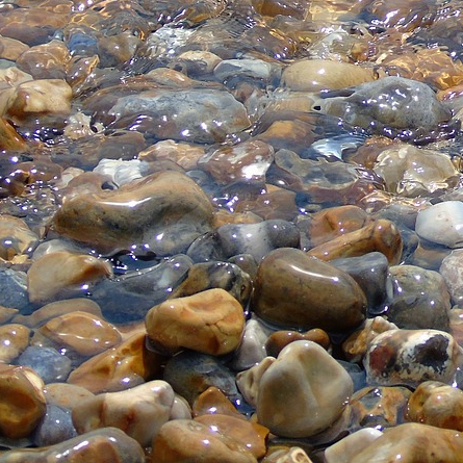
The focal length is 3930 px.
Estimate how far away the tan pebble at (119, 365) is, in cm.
197.4
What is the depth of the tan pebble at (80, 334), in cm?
200.2
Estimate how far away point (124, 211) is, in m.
2.067
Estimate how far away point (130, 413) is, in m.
1.933
